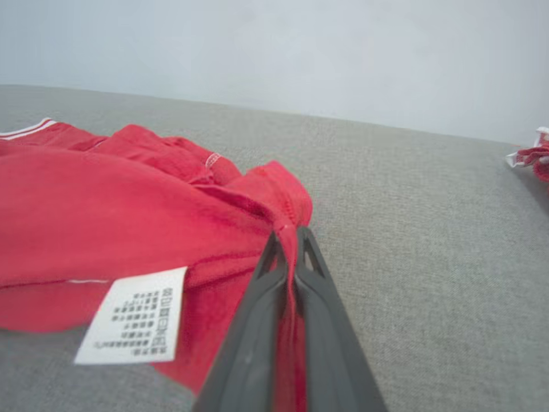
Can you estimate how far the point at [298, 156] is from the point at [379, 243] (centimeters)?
Around 11.9cm, point to point.
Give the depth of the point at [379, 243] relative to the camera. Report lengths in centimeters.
Close to 17.7cm.
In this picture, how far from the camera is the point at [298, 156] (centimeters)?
26.2cm from the camera.
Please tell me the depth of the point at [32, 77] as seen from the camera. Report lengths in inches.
26.4in from the camera.
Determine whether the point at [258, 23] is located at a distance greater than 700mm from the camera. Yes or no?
No.
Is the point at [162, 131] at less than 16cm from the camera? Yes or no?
No.
